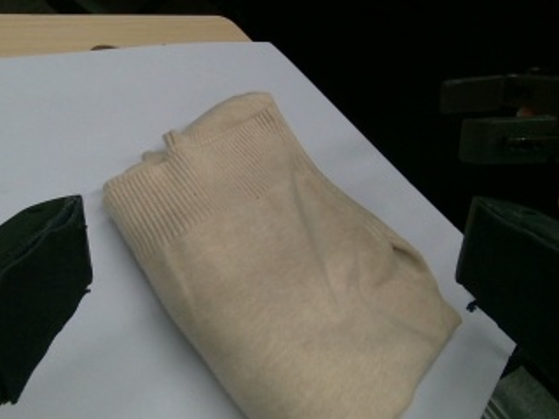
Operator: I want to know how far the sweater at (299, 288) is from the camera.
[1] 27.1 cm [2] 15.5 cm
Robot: 1
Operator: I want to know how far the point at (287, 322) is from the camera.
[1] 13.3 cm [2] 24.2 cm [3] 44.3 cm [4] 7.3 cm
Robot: 2
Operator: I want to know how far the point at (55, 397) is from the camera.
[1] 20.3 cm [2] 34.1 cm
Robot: 1
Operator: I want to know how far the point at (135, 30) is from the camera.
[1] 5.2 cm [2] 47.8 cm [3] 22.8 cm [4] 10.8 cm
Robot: 2
